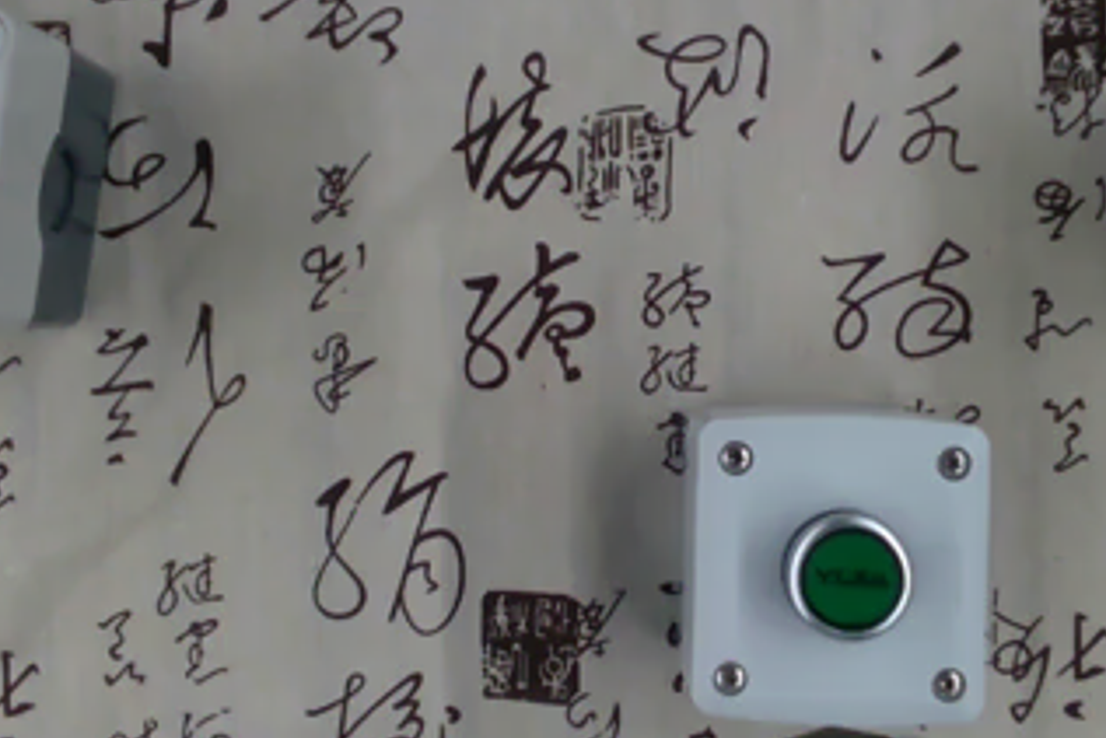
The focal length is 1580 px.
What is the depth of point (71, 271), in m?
0.424
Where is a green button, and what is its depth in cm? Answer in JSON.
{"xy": [852, 578], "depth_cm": 36.3}
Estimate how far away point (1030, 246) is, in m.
0.445
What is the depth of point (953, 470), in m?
0.376
